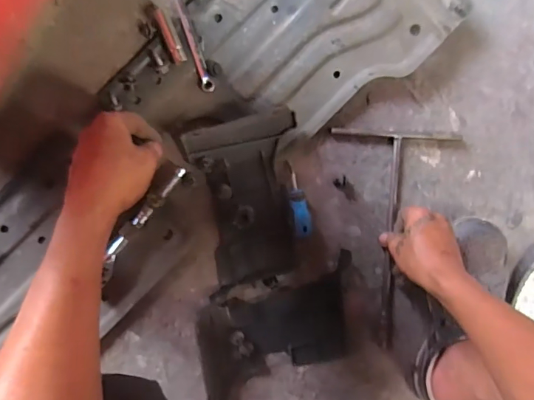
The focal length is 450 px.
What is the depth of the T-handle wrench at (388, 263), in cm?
61.6
